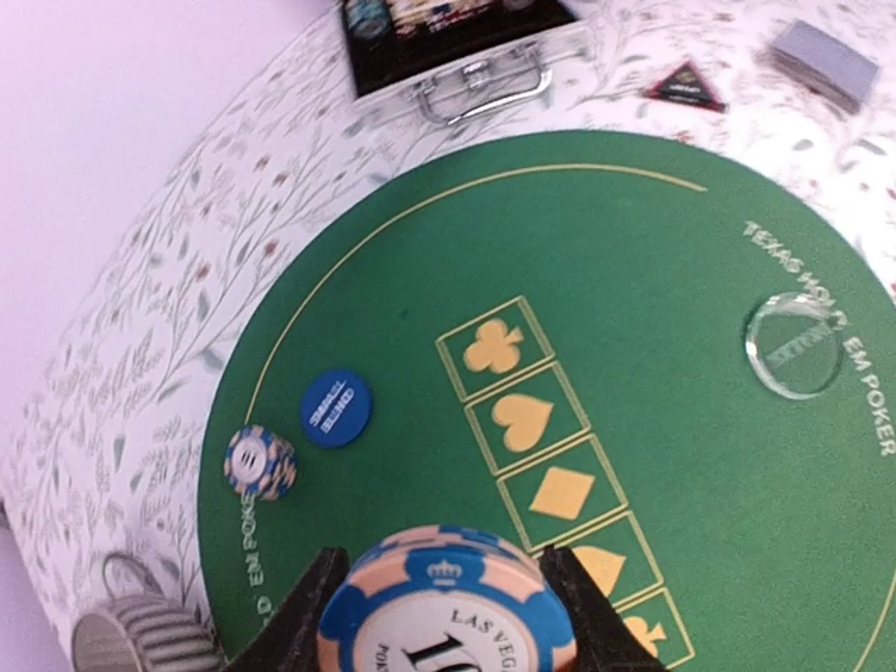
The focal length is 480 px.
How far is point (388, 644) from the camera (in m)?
0.060
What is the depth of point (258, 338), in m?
0.326
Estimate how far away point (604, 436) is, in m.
0.235
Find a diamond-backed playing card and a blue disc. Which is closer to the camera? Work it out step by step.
Diamond-backed playing card: pixel (814, 56), depth ≈ 25.3 cm
Blue disc: pixel (338, 402), depth ≈ 28.4 cm
Comparison: 25.3 < 28.4
Closer: diamond-backed playing card
